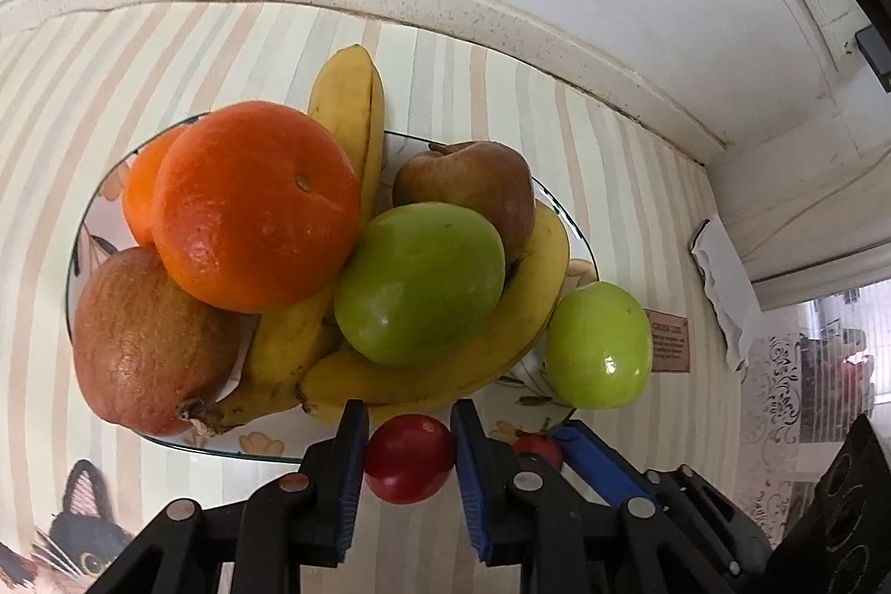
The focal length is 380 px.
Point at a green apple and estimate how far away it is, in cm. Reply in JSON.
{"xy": [422, 280], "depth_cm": 11.2}
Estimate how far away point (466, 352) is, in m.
0.158
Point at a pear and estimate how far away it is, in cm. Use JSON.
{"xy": [465, 188], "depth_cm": 14.0}
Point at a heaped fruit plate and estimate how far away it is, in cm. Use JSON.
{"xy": [94, 213], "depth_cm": 12.9}
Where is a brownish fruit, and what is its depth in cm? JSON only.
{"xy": [151, 342], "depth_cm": 9.4}
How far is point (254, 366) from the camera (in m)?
0.131
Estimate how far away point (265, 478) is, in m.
0.158
